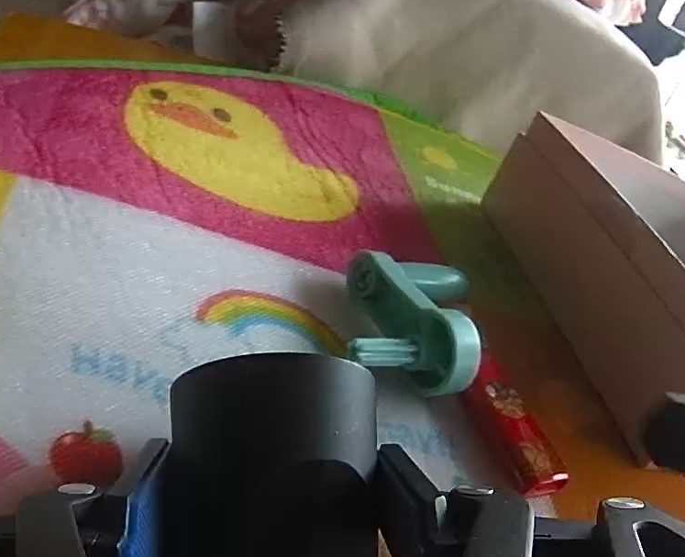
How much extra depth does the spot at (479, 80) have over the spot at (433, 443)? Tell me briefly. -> Something like 27.5 centimetres.
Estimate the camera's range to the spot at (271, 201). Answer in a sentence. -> That's 29.7 centimetres.
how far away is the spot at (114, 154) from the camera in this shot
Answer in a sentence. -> That's 26.7 centimetres.
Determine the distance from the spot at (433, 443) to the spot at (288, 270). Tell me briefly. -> Around 8.6 centimetres.
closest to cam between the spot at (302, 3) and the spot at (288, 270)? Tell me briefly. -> Looks like the spot at (288, 270).
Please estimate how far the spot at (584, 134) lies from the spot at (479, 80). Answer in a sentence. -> They're about 13.2 centimetres apart.
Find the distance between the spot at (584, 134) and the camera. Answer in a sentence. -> The spot at (584, 134) sits about 38.2 centimetres away.
